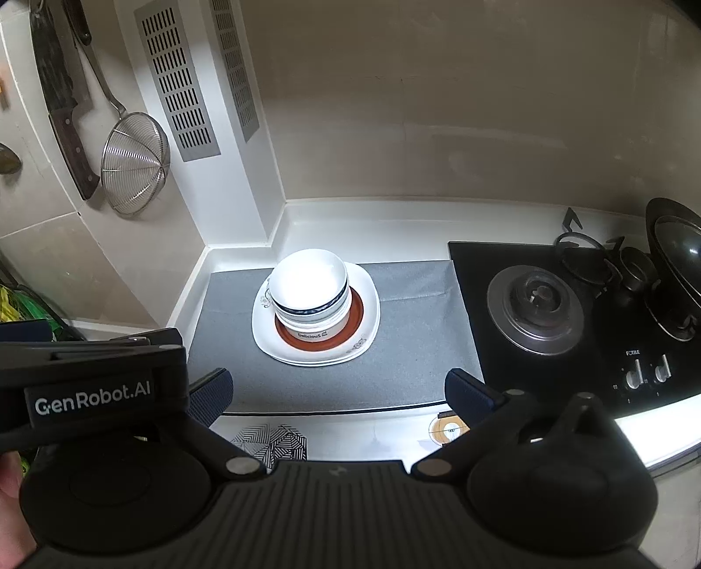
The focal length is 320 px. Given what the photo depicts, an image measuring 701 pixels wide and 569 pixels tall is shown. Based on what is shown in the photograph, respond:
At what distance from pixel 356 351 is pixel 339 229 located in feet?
1.105

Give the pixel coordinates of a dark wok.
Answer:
(676, 258)

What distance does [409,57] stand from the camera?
0.457 meters

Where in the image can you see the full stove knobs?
[662, 371]

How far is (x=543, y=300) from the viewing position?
50.0 centimetres

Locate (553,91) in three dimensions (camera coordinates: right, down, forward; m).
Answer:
(0.416, -0.396, 0.441)

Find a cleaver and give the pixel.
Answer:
[65, 109]

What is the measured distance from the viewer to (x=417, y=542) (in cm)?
3.8

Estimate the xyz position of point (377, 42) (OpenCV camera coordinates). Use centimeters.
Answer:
(6.4, -43.8, 44.0)

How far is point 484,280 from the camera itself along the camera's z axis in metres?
0.590

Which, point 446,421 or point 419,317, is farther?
point 419,317

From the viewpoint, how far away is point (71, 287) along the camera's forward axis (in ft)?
1.502

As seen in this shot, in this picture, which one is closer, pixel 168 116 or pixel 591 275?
pixel 168 116

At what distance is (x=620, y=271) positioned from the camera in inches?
20.49

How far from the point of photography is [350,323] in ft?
1.731

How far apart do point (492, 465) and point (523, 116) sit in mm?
680

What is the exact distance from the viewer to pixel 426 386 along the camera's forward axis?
476mm

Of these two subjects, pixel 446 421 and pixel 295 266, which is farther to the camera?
pixel 295 266

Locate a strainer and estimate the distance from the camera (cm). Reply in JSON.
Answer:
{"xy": [133, 161], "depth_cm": 36.4}

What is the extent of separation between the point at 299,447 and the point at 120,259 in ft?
1.258

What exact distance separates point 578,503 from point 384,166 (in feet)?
2.234
